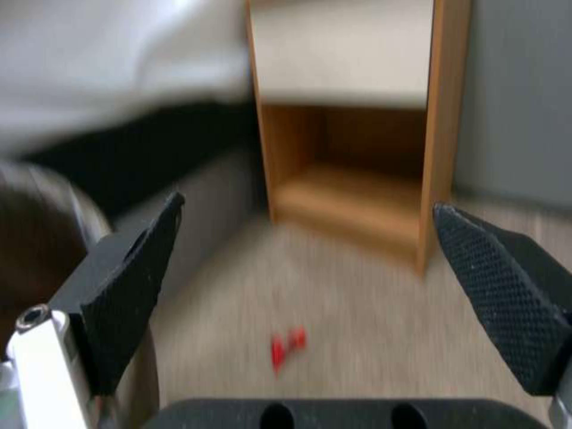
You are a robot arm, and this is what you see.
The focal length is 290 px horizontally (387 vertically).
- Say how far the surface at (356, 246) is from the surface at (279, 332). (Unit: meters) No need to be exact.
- 0.24 m
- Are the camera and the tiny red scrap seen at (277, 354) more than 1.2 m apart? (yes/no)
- No
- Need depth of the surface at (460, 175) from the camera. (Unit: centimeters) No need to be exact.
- 75 cm
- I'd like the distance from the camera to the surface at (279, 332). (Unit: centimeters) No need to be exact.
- 52 cm
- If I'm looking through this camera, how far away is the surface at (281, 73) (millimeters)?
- 614 mm
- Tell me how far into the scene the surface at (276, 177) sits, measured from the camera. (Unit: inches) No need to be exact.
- 31 in
